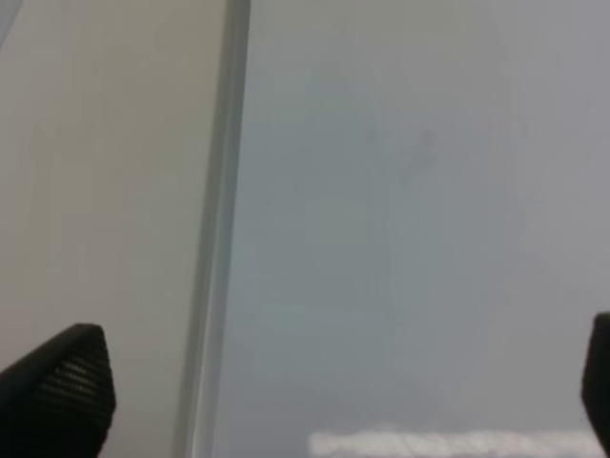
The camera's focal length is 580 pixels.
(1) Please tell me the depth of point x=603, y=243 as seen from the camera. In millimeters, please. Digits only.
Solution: 382
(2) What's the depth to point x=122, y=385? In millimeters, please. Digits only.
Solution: 341
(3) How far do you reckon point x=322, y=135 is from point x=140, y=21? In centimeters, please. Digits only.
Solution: 24.8
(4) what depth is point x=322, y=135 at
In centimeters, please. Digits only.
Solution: 46.9
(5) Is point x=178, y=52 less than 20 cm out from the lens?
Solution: no
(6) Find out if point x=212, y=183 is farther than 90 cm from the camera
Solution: no
